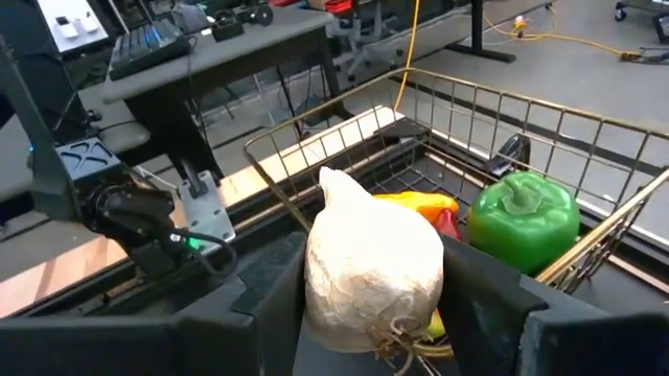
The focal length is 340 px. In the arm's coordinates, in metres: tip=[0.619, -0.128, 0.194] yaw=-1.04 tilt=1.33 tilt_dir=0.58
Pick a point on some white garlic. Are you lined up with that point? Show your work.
White garlic: pixel (371, 265)
Spot straight below the gripper: (373, 246)
Offset right in the image ≈ 0.001 m
Offset up in the image ≈ -0.020 m
Image right, in the arm's axes = (cos(yaw), sin(yaw)) = (cos(-1.04), sin(-1.04)) = (0.506, -0.862)
Image up, in the arm's axes = (-sin(yaw), cos(yaw)) = (0.862, 0.506)
Move = offset right · image right + offset up · image up = 0.001 · (0.506, -0.862) + (-0.020) · (0.862, 0.506) = (-0.017, -0.011) m
Goal = tip + move = (0.619, -0.128) + (-0.017, -0.011) = (0.602, -0.139) m
Length of the move = √((-0.017)² + (-0.011)²) = 0.02025 m
Lined up (within 0.02 m)? 0.02025 ≥ 0.02, so no
